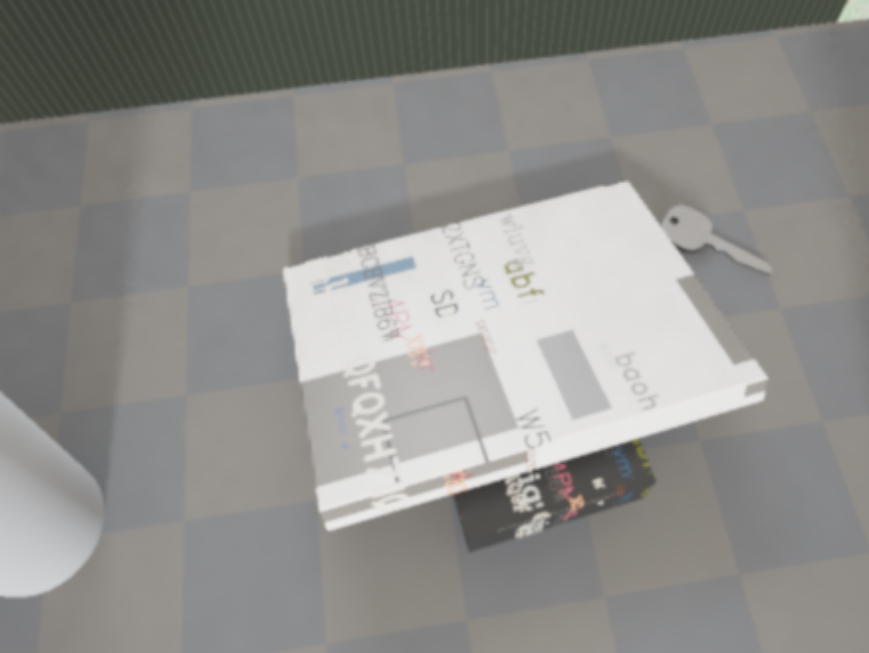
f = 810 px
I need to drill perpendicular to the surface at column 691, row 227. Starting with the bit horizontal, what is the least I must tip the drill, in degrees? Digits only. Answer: 90
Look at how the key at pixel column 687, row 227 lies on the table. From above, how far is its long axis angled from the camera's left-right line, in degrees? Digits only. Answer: 35
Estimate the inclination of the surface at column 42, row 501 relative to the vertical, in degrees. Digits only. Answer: 5
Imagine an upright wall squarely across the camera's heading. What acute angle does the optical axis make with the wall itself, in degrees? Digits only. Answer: 24
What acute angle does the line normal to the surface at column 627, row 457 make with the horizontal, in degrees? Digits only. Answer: 90
